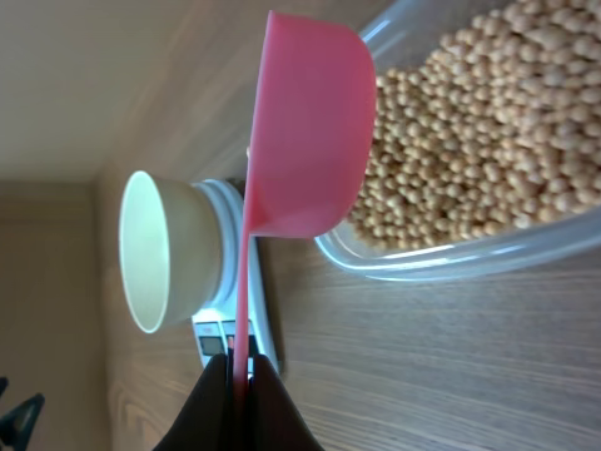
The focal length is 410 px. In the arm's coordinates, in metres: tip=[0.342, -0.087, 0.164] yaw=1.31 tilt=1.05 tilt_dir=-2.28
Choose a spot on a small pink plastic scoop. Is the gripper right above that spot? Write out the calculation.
Small pink plastic scoop: at (316, 87)
Spot straight below the gripper: (563, 291)
Error right in the picture ≈ -0.002 m
Error up in the picture ≈ 0.071 m
Picture right, in the arm's axes = (cos(yaw), sin(yaw)) = (cos(1.31), sin(1.31)) = (0.258, 0.966)
Picture up, in the arm's axes = (-sin(yaw), cos(yaw)) = (-0.966, 0.258)
Move = error right × picture right + error up × picture up = -0.002 × (0.258, 0.966) + 0.071 × (-0.966, 0.258) = (-0.069, 0.016) m
New position = tip + move = (0.342, -0.087) + (-0.069, 0.016) = (0.273, -0.071) m
Distance to move = √((-0.069)² + 0.016²) = 0.071 m
Lined up (within 0.02 m)? 0.071 ≥ 0.02, so no
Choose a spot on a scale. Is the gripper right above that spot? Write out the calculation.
Scale: at (213, 320)
Spot straight below the gripper: (563, 291)
Error right in the picture ≈ -0.328 m
Error up in the picture ≈ -0.090 m
Picture right, in the arm's axes = (cos(yaw), sin(yaw)) = (cos(1.31), sin(1.31)) = (0.258, 0.966)
Picture up, in the arm's axes = (-sin(yaw), cos(yaw)) = (-0.966, 0.258)
Move = error right × picture right + error up × picture up = -0.328 × (0.258, 0.966) + (-0.090) × (-0.966, 0.258) = (0.002, -0.340) m
New position = tip + move = (0.342, -0.087) + (0.002, -0.340) = (0.344, -0.427) m
Distance to move = √(0.002² + (-0.340)²) = 0.340 m
Lined up (within 0.02 m)? 0.340 ≥ 0.02, so no
